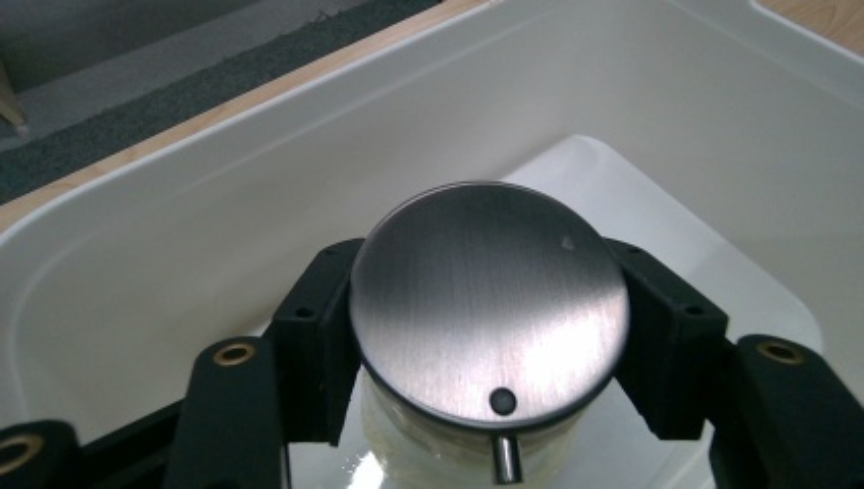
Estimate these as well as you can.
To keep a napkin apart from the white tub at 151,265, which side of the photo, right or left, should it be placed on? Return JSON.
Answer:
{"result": "right"}
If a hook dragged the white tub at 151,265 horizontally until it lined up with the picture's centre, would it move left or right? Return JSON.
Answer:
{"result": "right"}
